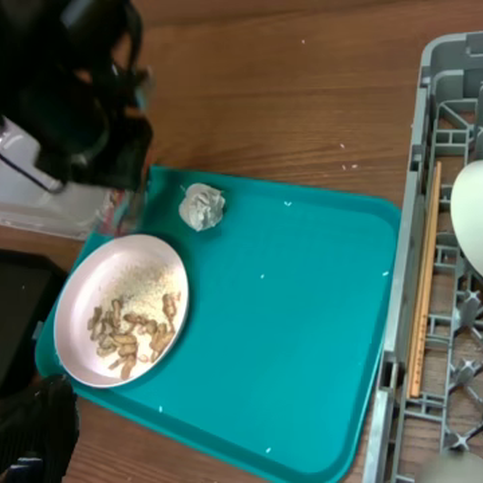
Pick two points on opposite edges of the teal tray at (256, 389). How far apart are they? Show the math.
Actual span ≈ 30.5 cm
Opposite edges: (206, 450), (273, 182)
Span in pixels = sqrt((273 - 206)^2 + (450 - 182)^2) = 276 px
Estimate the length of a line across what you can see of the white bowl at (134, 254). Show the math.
Actual span ≈ 18.6 cm
Opposite edges: (76, 379), (166, 244)
Span in pixels = sqrt((166 - 76)^2 + (379 - 244)^2) = 162 px
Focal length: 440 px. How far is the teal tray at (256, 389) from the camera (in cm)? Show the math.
Depth = focal length * actual span / span in pixels = 440 * 30.5 / 276 = 48.6 cm
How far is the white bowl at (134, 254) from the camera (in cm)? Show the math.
Depth = focal length * actual span / span in pixels = 440 * 18.6 / 162 = 50.5 cm
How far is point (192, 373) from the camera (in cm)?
47.5
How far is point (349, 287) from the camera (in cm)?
46.0
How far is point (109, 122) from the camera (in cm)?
38.3
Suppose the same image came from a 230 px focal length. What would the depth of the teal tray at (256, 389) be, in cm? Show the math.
Depth = focal length * actual span / span in pixels = 230 * 30.5 / 276 = 25.4 cm
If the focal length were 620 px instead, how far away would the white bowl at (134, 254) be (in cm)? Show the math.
Depth = focal length * actual span / span in pixels = 620 * 18.6 / 162 = 71.2 cm
